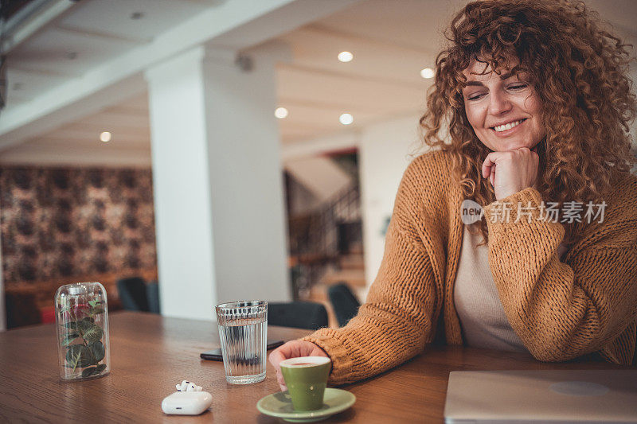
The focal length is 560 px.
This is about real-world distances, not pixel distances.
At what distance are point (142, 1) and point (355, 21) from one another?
1.40m

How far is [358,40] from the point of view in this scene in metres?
4.18

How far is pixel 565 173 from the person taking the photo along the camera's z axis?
115 centimetres

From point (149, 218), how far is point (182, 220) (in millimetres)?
5745

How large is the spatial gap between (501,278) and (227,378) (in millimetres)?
532

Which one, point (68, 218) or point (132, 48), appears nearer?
point (132, 48)

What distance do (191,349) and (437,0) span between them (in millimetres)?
2752

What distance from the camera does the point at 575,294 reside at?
3.32ft

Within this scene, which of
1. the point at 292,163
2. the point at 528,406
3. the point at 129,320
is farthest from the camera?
the point at 292,163

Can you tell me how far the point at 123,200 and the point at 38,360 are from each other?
796 centimetres

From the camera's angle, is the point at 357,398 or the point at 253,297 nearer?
the point at 357,398

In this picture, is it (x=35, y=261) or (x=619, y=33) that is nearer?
(x=619, y=33)

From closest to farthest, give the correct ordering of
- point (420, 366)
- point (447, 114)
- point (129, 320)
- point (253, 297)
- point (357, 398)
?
point (357, 398), point (420, 366), point (447, 114), point (129, 320), point (253, 297)

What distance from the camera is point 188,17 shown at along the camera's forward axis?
3.49m

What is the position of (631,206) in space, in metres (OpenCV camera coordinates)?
(0.62, -0.01, 1.11)

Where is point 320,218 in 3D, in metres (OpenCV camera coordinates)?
(0.04, 0.14, 11.91)

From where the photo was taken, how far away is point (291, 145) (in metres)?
9.52

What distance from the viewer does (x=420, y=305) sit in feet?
3.78

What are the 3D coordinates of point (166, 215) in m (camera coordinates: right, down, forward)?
(-1.06, 0.02, 3.91)

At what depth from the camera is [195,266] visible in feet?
12.1

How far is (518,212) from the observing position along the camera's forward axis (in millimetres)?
1016

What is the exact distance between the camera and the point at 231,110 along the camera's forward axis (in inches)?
148

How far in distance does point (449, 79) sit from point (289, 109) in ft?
17.6
